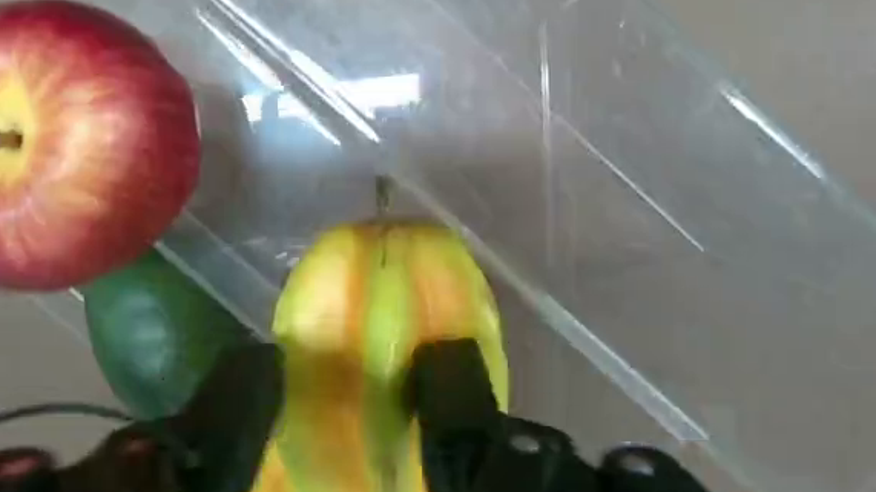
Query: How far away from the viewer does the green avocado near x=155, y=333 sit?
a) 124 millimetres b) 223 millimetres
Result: b
